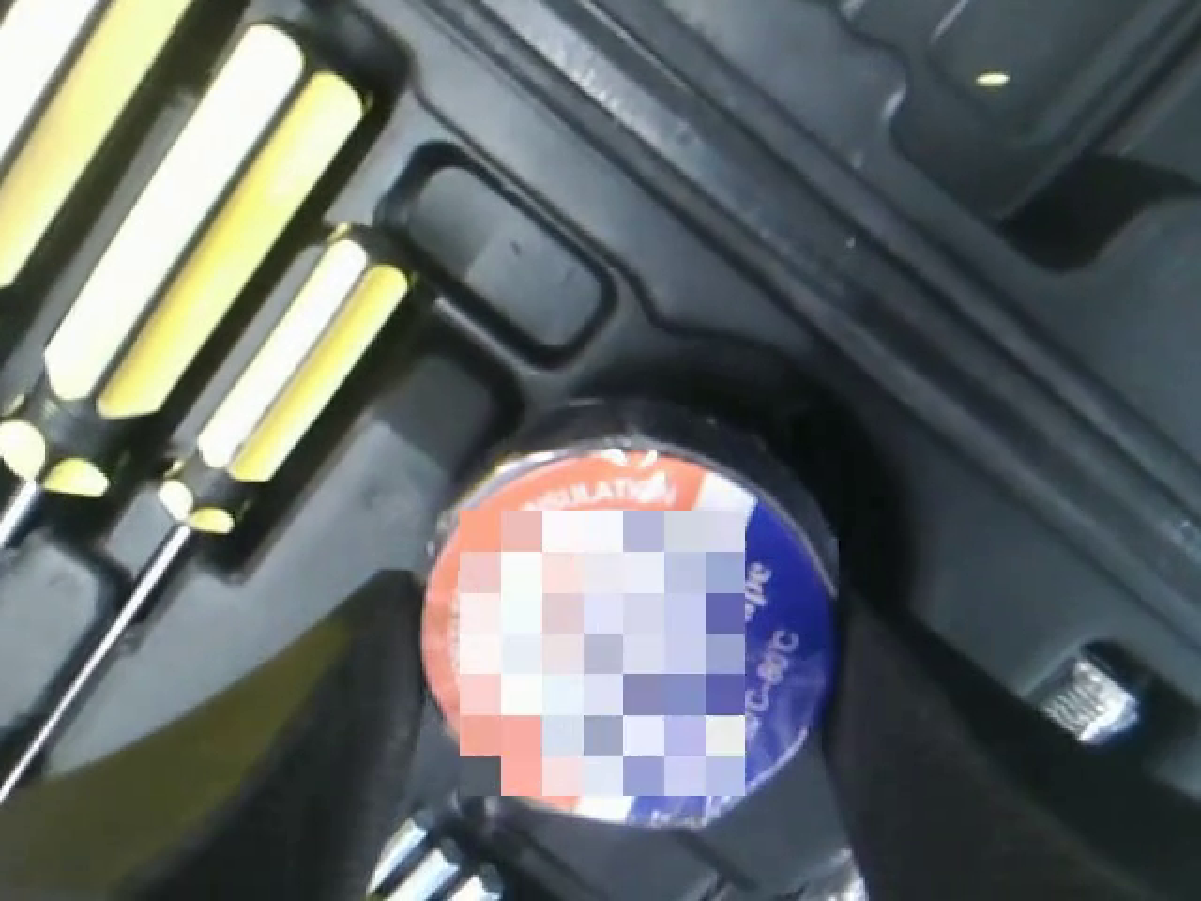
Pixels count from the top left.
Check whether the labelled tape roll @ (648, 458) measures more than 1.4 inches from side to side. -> Yes.
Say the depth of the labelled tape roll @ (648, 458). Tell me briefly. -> About 4.2 inches from the camera.
